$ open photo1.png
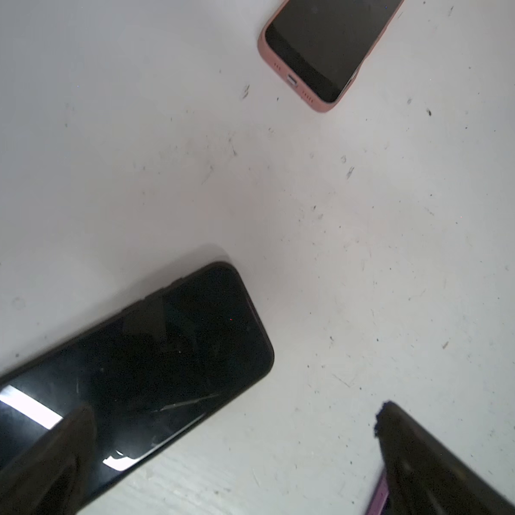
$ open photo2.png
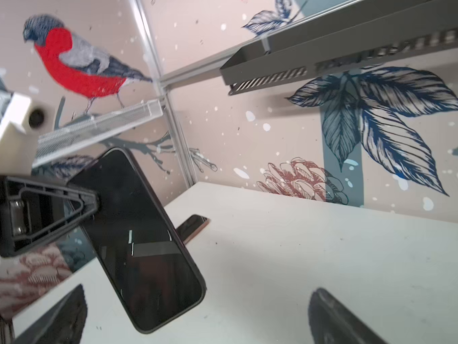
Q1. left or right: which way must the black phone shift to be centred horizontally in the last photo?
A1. right

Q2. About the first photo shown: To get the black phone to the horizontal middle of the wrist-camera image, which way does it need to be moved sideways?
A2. right

